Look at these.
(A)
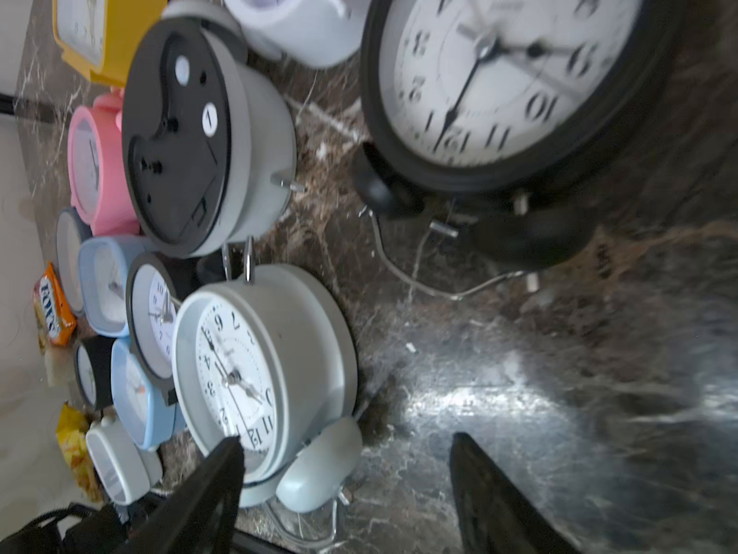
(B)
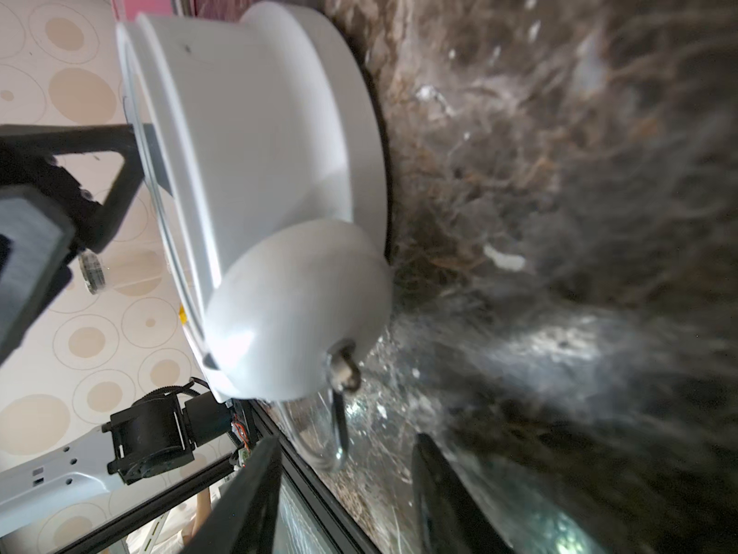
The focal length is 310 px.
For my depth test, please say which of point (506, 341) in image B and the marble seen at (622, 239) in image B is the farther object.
point (506, 341) in image B
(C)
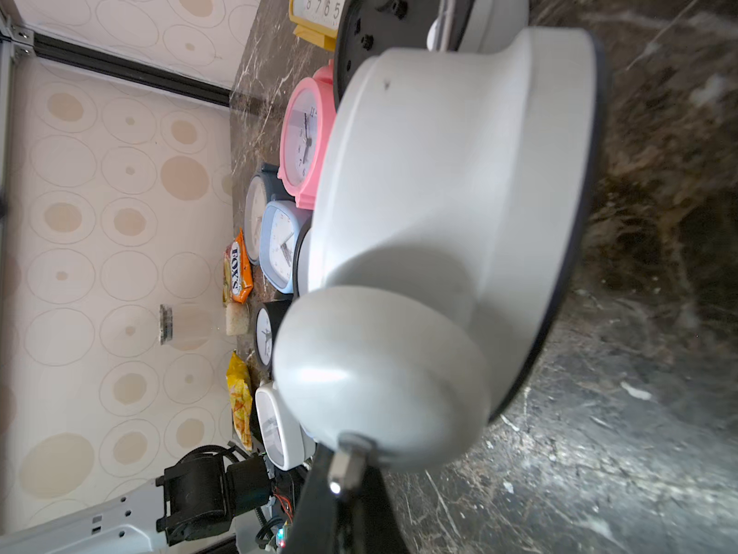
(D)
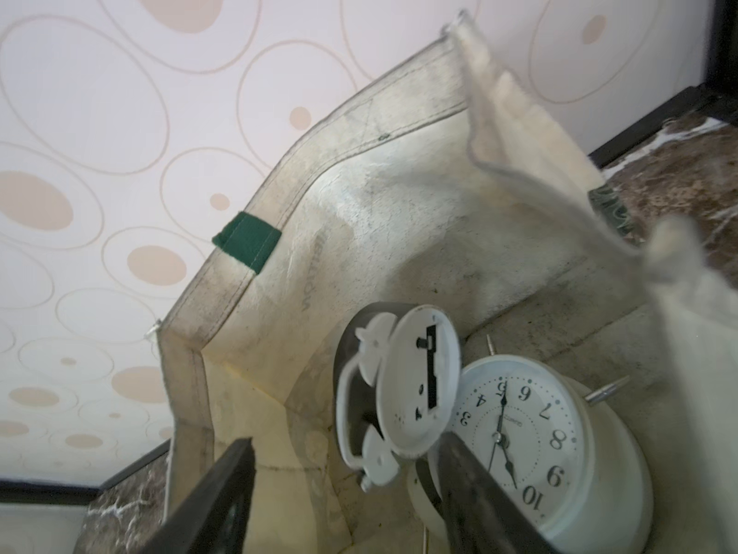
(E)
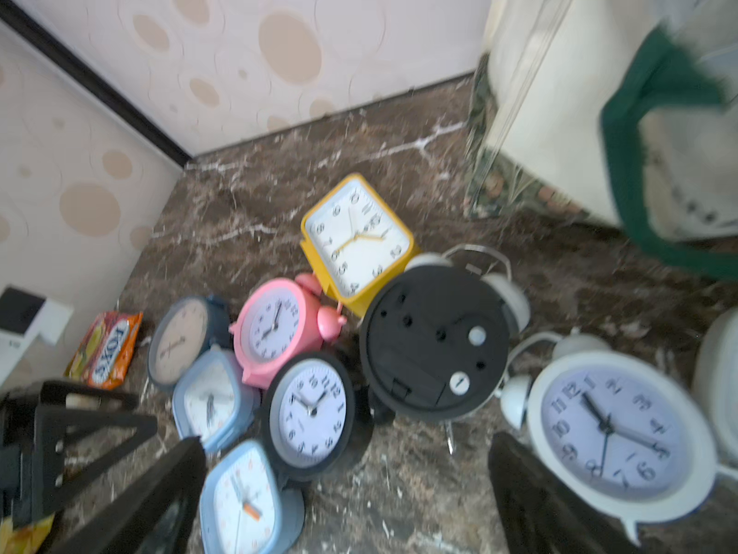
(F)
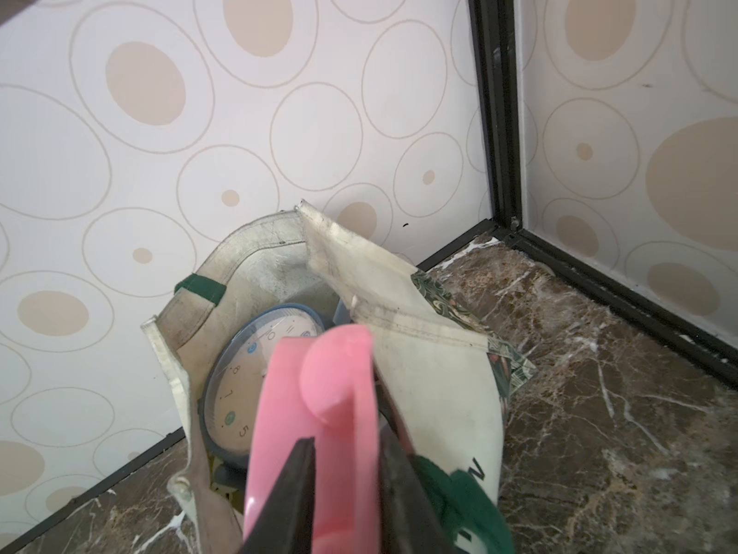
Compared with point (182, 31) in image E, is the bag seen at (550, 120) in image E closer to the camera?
yes
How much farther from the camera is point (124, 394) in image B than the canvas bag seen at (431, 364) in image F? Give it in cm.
41.5
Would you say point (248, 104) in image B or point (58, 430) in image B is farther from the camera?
point (58, 430) in image B
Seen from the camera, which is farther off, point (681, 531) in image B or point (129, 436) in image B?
point (129, 436) in image B
